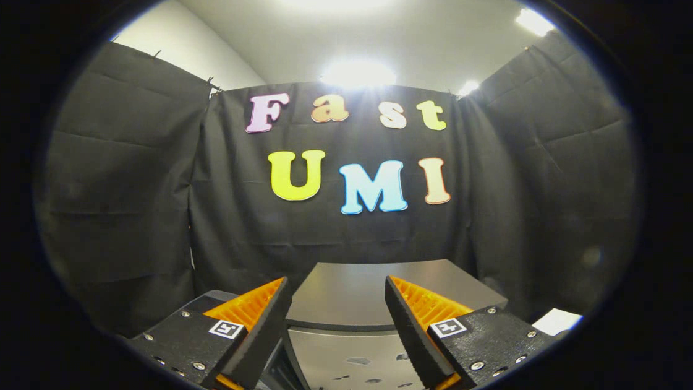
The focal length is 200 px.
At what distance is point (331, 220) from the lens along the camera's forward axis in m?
1.06

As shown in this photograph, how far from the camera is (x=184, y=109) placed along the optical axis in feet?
2.74

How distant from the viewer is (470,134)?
103.6 cm

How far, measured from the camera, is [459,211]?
101.1 centimetres

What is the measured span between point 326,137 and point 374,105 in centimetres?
40.8

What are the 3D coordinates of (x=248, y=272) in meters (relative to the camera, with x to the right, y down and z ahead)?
(-0.520, 0.476, 0.919)

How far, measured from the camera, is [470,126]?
1036 mm

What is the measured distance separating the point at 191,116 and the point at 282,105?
24.55 inches

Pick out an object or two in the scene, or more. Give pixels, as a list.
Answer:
- washing machine (349, 361)

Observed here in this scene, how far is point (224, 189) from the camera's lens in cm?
96.3

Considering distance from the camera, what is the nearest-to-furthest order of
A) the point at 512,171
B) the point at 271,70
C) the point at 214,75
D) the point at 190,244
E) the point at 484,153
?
the point at 512,171 → the point at 190,244 → the point at 484,153 → the point at 214,75 → the point at 271,70

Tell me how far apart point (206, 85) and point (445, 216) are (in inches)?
74.82

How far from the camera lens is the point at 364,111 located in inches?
46.32

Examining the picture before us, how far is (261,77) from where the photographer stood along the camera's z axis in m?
2.12

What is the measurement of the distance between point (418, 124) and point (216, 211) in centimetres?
132.1

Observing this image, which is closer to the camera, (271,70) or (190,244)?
(190,244)

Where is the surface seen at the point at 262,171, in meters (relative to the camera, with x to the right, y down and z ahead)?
(-0.473, -0.150, 1.067)

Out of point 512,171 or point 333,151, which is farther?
point 333,151
